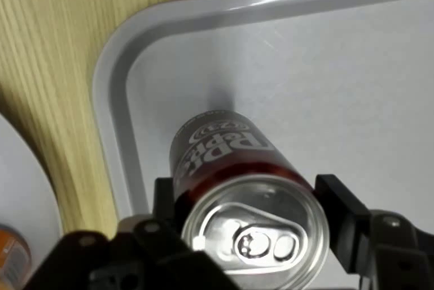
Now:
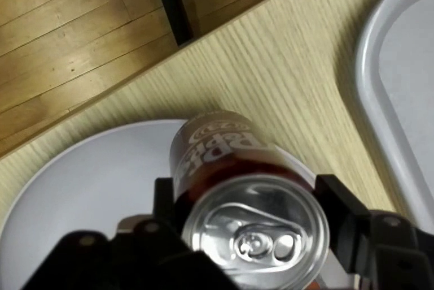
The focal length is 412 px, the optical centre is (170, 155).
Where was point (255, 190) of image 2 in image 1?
moved
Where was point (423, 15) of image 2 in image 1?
[176, 50]
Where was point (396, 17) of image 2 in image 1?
[150, 41]
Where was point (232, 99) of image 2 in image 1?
out of view
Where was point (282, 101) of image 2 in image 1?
[32, 80]
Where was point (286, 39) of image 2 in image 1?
[48, 21]
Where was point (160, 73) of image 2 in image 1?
out of view
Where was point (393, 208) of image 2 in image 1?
[118, 221]
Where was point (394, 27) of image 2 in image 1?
[148, 51]
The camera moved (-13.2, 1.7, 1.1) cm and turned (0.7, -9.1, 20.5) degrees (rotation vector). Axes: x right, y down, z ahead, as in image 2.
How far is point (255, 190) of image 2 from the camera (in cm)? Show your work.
In image 1: it moved, so can't triangulate
Depth by eye ≈ 14.4 cm
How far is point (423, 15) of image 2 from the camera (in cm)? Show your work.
In image 1: (176, 50)
Lens distortion: small
Without the rotation = (176, 50) rotated by (-0.7, 9.1, -20.5) degrees = (204, 47)
Parallax in x = 204 − 423 = -219 px
Pixels from centre = 204 − 170 = 34 px
Depth = (focal length × move right − pixels from centre × move ahead) / parallax = (412 × (-13.2) − 34 × 1.1) / (-219) = (-5438.4 − 37.4) / (-219) = -5475.8 / (-219) = 25.0 cm
